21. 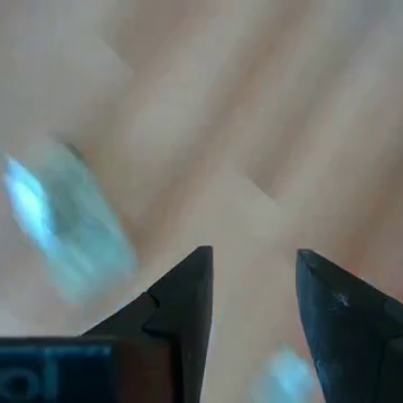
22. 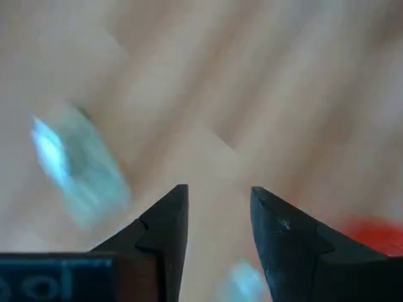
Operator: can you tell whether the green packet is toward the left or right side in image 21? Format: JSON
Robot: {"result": "left"}
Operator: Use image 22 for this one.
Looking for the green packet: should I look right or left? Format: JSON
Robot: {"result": "left"}
